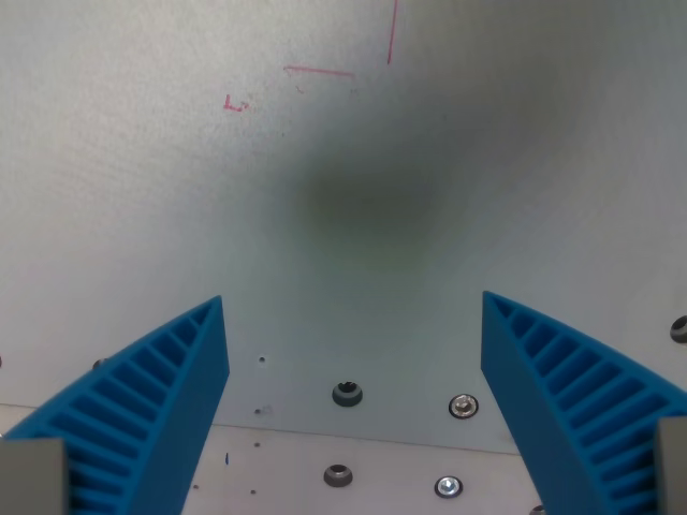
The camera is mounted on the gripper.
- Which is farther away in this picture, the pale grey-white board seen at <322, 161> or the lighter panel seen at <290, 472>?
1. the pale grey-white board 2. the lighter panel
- 2. the lighter panel
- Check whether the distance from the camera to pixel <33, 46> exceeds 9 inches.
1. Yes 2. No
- 1. Yes
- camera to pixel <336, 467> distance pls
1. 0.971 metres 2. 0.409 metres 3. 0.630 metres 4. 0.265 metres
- 2. 0.409 metres
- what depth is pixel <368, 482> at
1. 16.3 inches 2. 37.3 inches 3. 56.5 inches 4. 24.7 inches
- 1. 16.3 inches
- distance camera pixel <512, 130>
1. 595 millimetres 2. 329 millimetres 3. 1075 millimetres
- 2. 329 millimetres
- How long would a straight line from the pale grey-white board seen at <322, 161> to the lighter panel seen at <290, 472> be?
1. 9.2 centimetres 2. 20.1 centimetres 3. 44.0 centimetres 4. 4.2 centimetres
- 2. 20.1 centimetres
